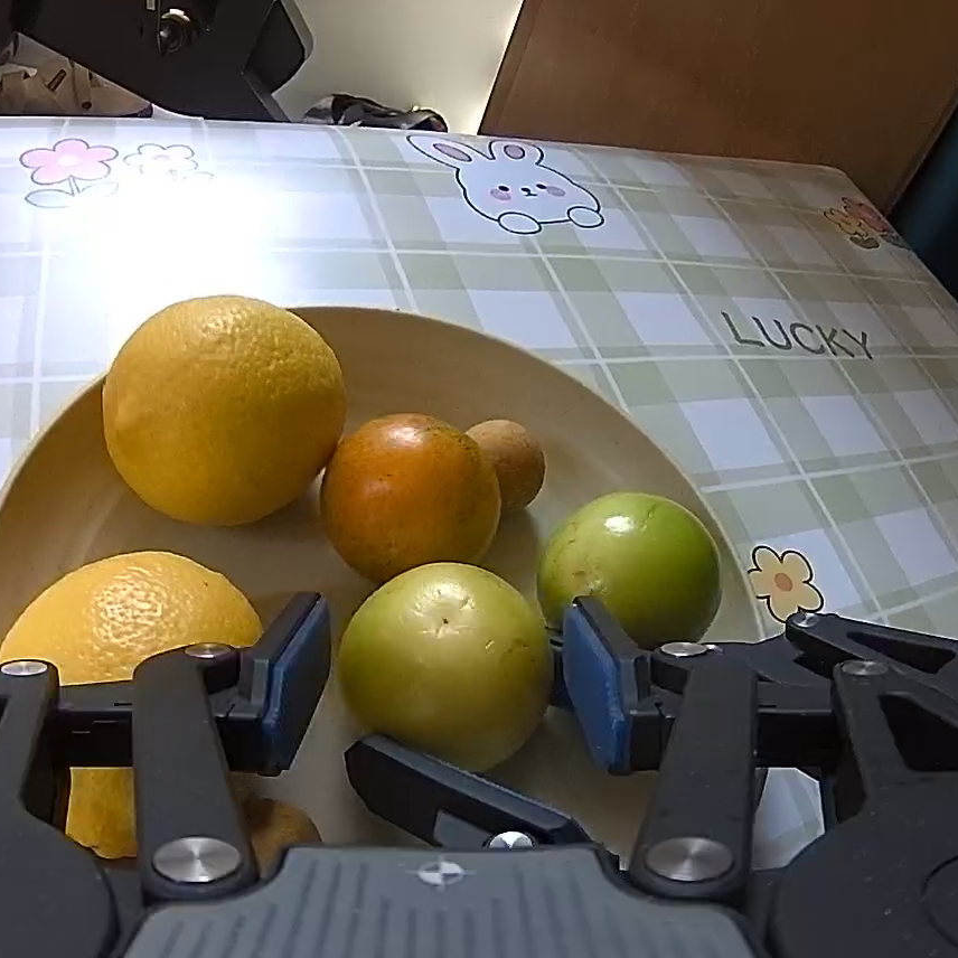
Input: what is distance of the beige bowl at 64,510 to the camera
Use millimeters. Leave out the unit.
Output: 184
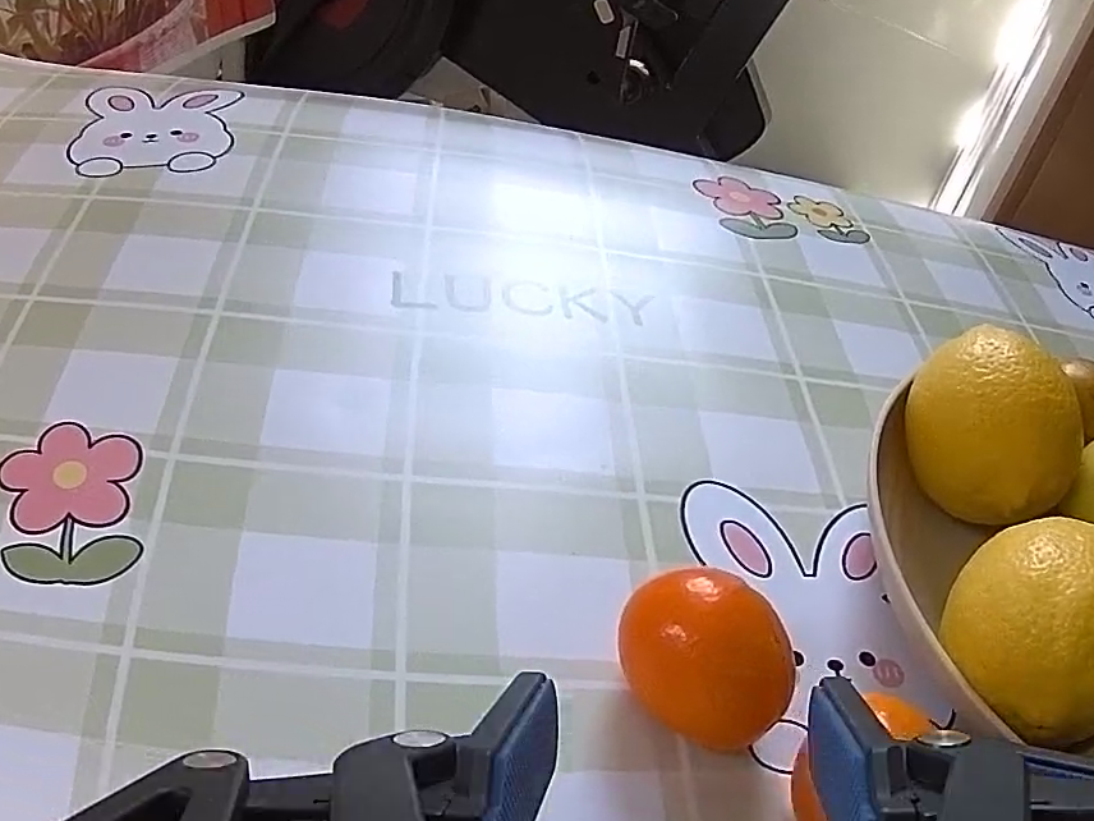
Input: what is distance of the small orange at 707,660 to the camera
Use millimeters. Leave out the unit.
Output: 200
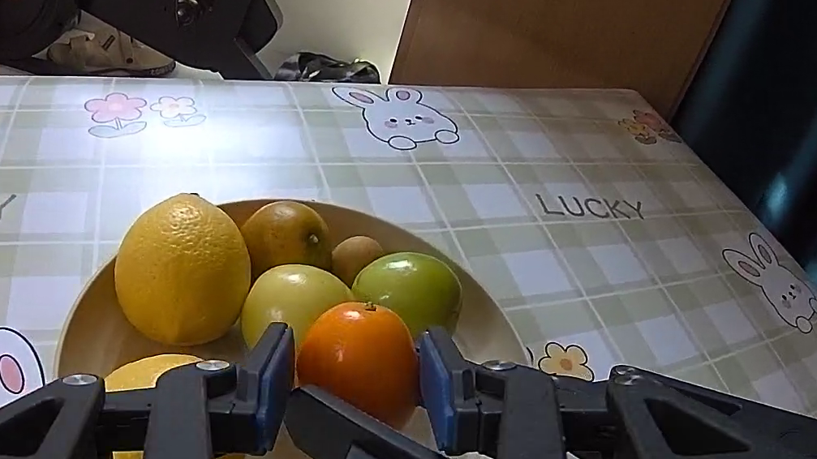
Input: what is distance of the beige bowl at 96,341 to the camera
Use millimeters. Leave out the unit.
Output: 223
